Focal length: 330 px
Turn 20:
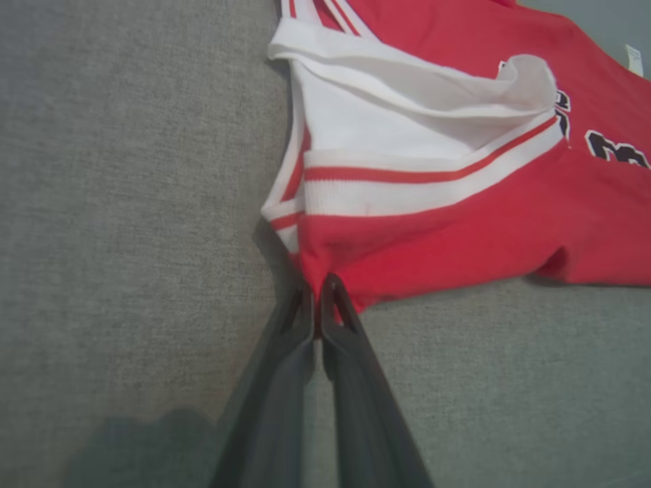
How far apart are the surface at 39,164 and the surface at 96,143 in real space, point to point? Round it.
2 centimeters

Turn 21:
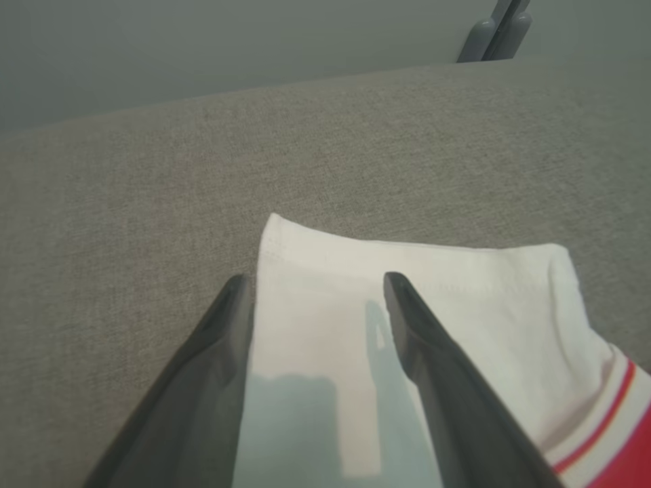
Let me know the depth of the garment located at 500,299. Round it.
14 centimeters

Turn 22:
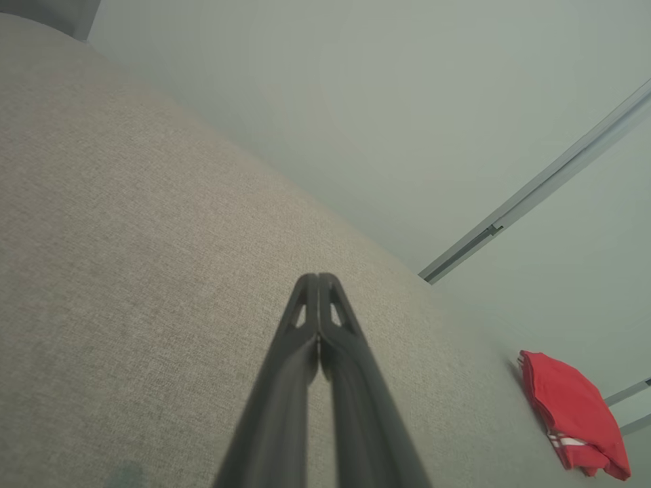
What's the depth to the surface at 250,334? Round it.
24 centimeters

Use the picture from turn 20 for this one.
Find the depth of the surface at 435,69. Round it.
14 centimeters

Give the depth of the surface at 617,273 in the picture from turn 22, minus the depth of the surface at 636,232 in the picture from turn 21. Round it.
77 centimeters

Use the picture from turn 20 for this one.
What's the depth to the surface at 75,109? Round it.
11 centimeters

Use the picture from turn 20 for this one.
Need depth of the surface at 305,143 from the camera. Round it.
13 centimeters

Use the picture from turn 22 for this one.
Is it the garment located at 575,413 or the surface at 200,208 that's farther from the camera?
The garment located at 575,413

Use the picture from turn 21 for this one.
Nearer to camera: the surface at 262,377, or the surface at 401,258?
The surface at 262,377

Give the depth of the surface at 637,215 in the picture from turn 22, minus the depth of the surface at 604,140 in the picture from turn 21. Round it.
64 centimeters

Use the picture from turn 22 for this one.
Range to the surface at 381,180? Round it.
83 centimeters

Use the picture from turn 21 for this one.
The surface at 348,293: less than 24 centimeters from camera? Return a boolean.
True

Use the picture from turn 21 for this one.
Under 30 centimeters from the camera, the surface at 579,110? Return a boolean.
True

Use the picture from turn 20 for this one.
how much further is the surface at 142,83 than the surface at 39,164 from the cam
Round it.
2 centimeters

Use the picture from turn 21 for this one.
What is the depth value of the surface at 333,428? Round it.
11 centimeters

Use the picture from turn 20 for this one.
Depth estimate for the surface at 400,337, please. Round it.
13 centimeters

